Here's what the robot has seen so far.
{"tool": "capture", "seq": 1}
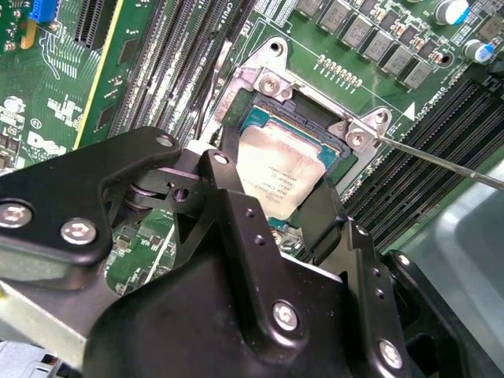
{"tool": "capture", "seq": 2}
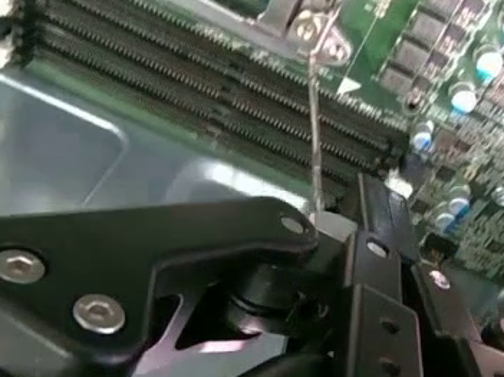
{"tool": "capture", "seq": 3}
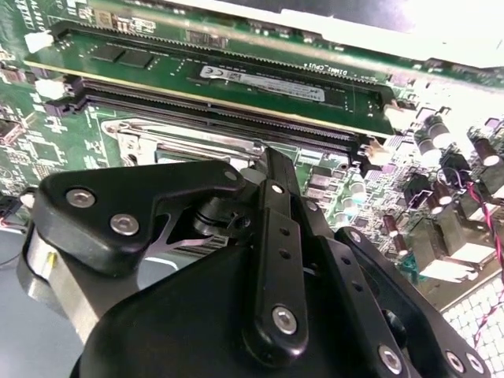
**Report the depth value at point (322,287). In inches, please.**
3.4in

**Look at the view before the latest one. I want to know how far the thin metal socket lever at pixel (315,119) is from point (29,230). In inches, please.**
5.5in

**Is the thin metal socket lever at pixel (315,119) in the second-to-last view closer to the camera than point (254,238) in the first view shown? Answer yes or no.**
no

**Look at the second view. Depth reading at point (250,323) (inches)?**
4.2in

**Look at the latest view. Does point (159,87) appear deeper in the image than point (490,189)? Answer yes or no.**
no

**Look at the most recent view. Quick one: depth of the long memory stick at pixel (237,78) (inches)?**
4.7in

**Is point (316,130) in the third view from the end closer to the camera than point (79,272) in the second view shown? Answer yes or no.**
no

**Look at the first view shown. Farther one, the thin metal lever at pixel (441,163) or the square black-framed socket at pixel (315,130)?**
the square black-framed socket

